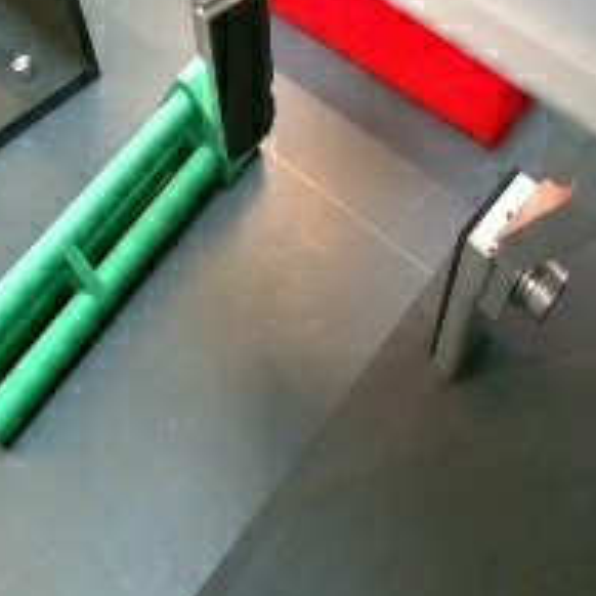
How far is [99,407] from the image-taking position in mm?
178

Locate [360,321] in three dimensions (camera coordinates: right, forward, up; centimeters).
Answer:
(2.5, 19.2, -0.7)

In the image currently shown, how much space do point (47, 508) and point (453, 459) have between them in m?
0.134

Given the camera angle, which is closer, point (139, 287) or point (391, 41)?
point (139, 287)

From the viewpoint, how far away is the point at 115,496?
0.162 metres

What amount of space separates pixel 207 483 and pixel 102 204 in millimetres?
91

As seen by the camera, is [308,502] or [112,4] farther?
[112,4]

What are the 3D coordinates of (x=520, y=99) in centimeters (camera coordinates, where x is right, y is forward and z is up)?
(11.4, 24.2, 7.6)

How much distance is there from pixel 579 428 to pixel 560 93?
0.152 ft

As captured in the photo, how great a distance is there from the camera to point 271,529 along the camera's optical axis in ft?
0.441

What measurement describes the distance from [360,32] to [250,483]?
0.193m

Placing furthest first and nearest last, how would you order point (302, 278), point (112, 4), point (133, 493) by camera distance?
point (112, 4) > point (302, 278) > point (133, 493)

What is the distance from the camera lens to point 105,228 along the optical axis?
202 millimetres

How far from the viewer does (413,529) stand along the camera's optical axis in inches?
3.74

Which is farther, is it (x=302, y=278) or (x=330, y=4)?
(x=330, y=4)

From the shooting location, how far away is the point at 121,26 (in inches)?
11.98

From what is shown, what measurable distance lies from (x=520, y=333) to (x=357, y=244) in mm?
101

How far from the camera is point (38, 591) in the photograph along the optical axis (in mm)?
148

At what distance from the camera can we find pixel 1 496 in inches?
6.45

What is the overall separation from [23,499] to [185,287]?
82 millimetres

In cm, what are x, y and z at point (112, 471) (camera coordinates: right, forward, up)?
(-6.4, 16.6, -4.5)

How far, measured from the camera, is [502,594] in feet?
0.234

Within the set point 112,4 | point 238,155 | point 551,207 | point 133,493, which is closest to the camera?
point 551,207
